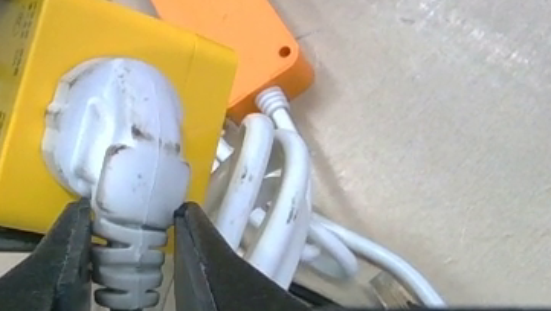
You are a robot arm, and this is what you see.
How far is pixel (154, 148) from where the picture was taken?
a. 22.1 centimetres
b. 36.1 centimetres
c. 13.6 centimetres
c.
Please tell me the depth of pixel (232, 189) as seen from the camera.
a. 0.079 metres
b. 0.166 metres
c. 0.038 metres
b.
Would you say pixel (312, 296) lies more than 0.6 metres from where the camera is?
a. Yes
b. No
b.
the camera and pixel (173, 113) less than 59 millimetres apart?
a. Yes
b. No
b.
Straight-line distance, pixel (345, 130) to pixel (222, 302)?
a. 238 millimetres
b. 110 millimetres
a.
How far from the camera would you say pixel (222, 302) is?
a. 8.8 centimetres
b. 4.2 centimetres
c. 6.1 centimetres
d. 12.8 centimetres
a.
